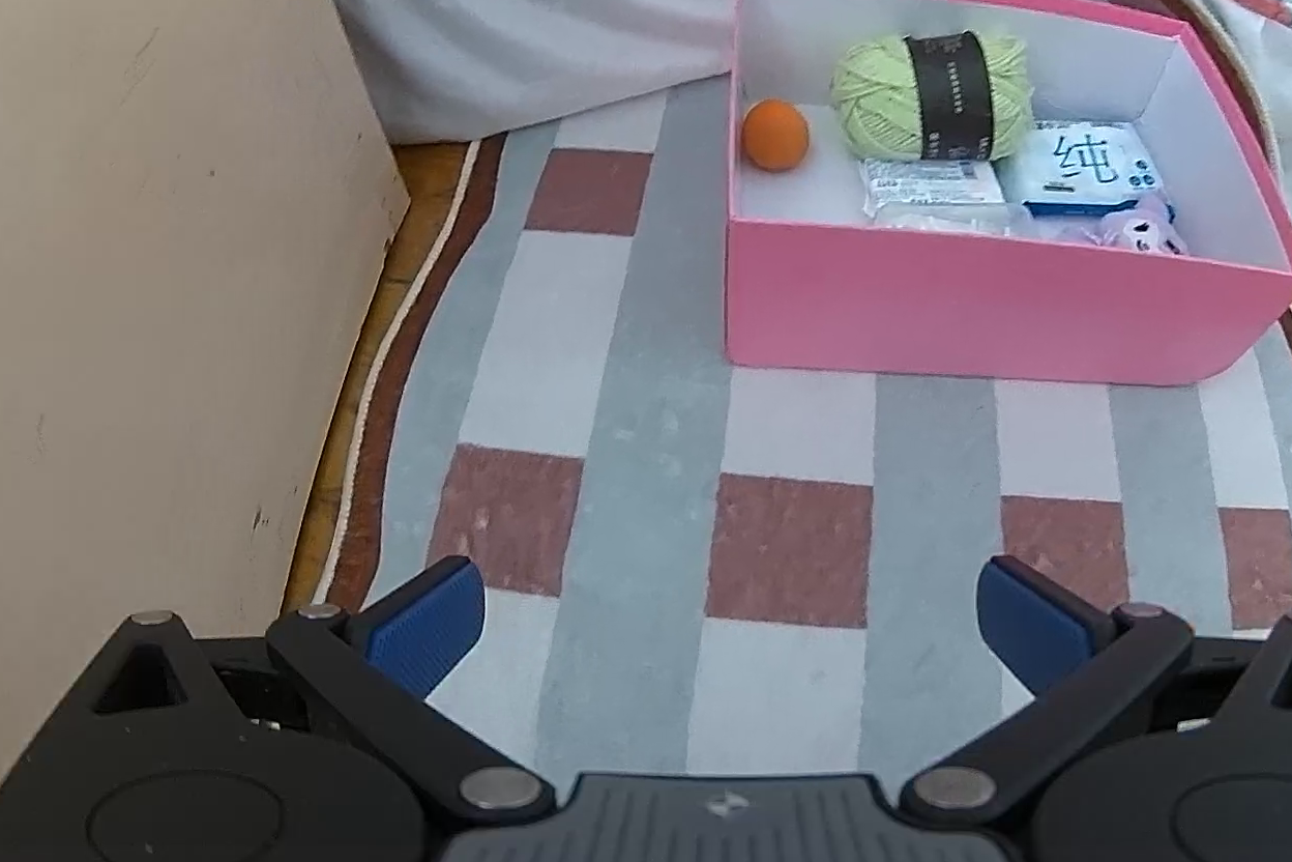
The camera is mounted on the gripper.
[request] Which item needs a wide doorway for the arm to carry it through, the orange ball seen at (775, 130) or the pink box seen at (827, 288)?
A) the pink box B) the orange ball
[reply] A)
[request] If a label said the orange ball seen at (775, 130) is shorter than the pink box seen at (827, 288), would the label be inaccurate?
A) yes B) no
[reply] B)
